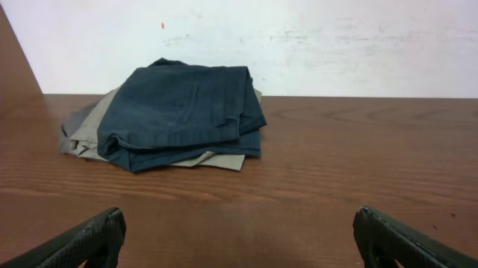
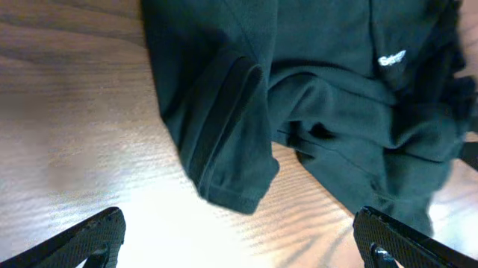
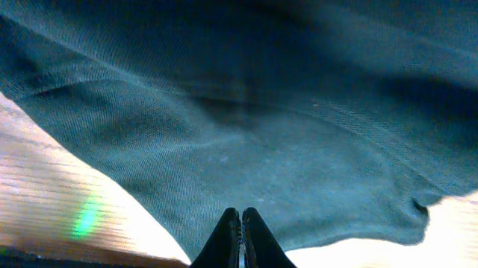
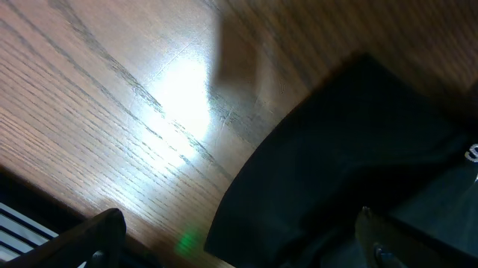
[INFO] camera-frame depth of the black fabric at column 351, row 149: 159 mm
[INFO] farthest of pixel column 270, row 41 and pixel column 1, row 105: Pixel column 1, row 105
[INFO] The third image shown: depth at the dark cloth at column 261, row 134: 117 mm
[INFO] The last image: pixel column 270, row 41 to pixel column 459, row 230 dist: 201 mm
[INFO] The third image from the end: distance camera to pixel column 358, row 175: 272 mm
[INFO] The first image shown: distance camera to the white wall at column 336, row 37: 541 mm
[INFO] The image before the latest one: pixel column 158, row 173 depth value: 130 mm
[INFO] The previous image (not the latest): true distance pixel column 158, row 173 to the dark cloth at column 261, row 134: 60 mm
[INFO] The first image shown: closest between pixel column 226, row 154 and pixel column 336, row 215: Pixel column 336, row 215
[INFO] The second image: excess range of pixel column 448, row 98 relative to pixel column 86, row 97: 137 mm
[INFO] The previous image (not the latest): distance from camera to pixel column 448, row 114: 109 mm
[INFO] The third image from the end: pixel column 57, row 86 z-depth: 144 mm
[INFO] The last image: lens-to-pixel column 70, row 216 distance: 207 mm
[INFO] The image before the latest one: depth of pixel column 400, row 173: 129 mm
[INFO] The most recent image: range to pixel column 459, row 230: 182 mm
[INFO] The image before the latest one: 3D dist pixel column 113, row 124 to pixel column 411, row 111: 136 mm
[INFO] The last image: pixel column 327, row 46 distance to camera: 132 mm
